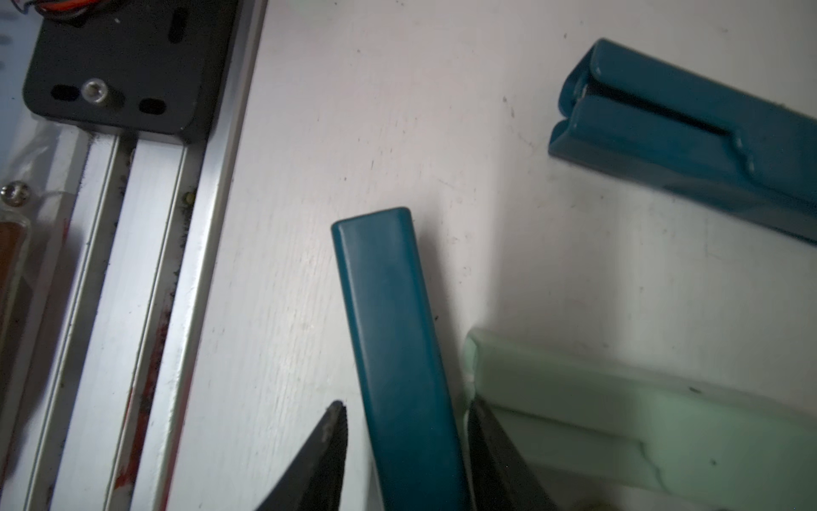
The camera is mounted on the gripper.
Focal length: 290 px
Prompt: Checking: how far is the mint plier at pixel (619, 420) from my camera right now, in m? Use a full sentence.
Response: The camera is separated from the mint plier at pixel (619, 420) by 0.09 m.

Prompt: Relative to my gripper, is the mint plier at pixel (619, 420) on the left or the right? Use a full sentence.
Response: Compared with the jaws, the mint plier at pixel (619, 420) is off to the right.

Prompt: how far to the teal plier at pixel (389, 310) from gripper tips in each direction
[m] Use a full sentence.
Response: From the current fingertip position, the teal plier at pixel (389, 310) is reached by moving 0.01 m to the left, 0.03 m up and 0.01 m forward.

